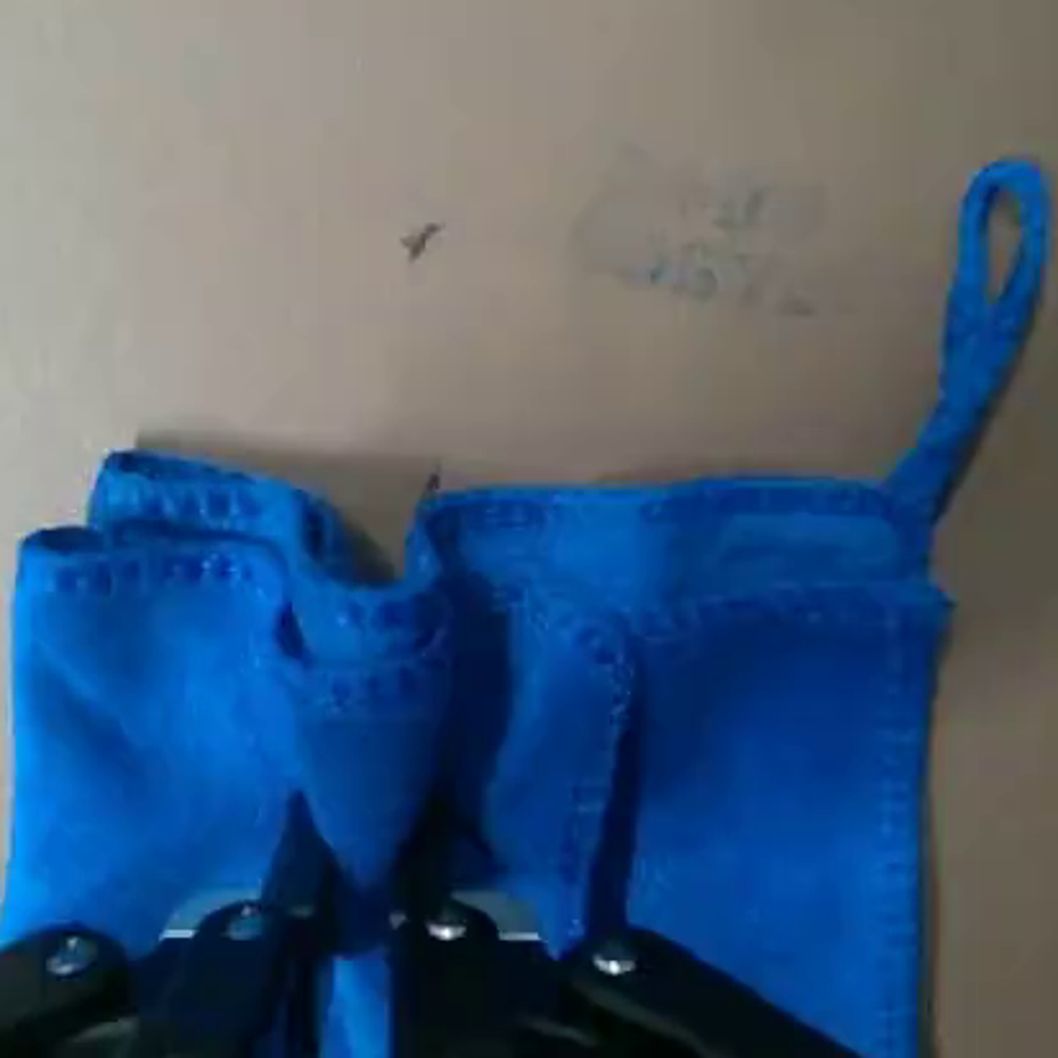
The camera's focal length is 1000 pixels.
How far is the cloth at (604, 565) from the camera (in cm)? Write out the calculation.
Physical span ≈ 12.6 cm
Edge pixels: (94, 489), (943, 616)
Span in pixels = √((943 − 94)² + (616 − 489)²) = 858 px
Distance = focal length × physical span ÷ span in pixels = 1000 × 12.6 ÷ 858 = 14.7 cm
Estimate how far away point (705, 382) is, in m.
0.145
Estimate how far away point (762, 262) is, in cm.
14.1
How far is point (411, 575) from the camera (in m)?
0.136
